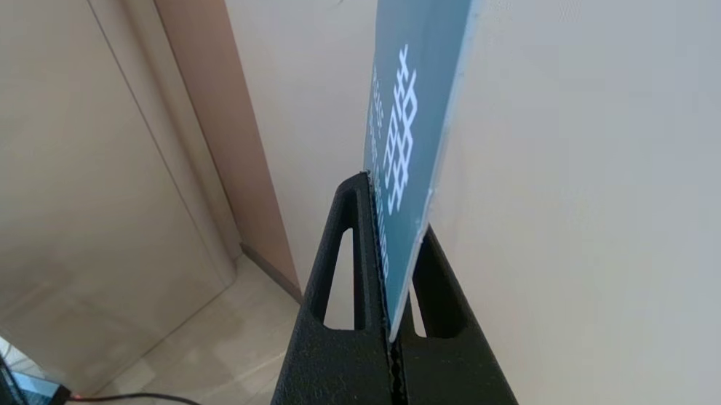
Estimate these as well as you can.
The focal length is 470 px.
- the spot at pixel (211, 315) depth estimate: 105.2 cm
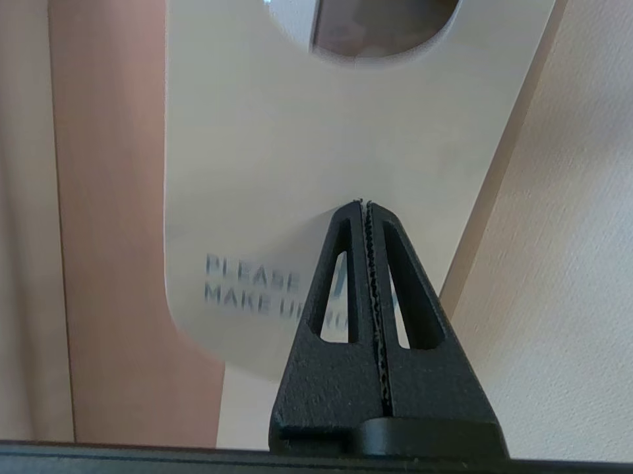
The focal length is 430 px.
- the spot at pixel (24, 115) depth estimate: 39.3 cm
